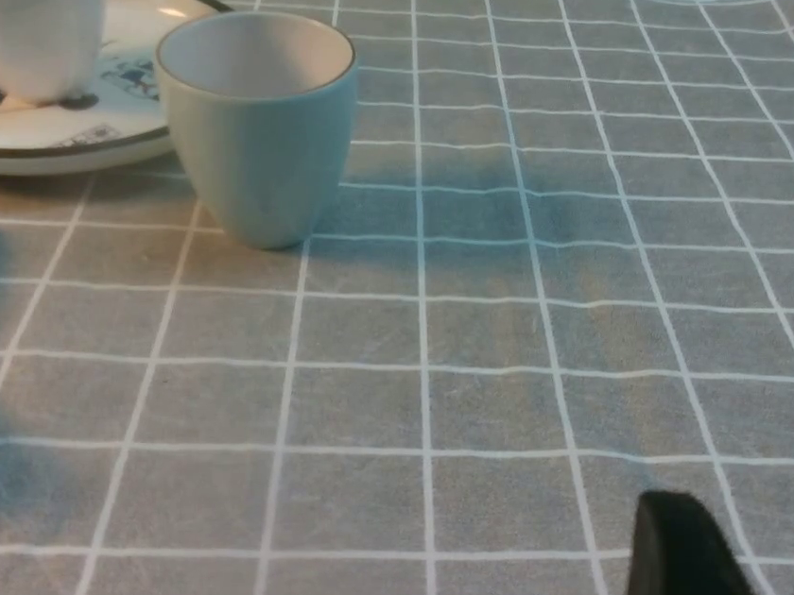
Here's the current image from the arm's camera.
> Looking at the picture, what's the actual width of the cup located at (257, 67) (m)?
0.067
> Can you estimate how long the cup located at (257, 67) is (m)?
0.094
